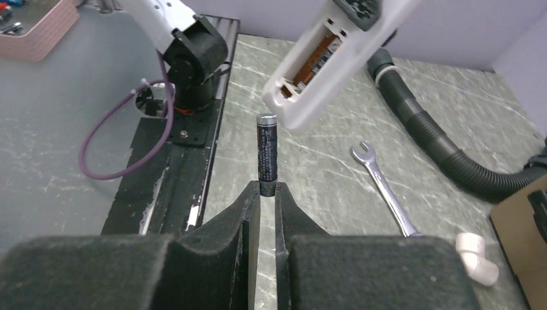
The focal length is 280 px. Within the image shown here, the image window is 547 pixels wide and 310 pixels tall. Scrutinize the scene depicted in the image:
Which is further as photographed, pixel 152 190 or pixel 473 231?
pixel 473 231

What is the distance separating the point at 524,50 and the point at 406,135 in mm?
450

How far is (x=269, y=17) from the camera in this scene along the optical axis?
2.224ft

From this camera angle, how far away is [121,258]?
0.105 feet

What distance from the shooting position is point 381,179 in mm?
479

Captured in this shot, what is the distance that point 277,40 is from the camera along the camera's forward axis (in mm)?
676

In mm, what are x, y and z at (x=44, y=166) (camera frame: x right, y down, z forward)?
(-341, 18, 403)

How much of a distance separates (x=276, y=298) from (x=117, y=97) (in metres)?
0.424

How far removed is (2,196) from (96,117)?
162mm

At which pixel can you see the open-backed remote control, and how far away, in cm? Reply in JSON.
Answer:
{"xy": [338, 51], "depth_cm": 18.0}

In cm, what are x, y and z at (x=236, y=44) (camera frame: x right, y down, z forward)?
(-9.7, -25.0, 64.4)

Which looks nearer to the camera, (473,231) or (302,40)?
(302,40)

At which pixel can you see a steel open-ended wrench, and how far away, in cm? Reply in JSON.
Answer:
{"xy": [380, 184], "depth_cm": 47.4}

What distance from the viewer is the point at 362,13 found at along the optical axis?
0.161 meters

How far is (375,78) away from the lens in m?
0.610

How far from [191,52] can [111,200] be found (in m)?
0.234

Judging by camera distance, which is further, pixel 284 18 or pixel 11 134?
pixel 284 18

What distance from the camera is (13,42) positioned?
0.487 m

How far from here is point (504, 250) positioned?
0.441 meters
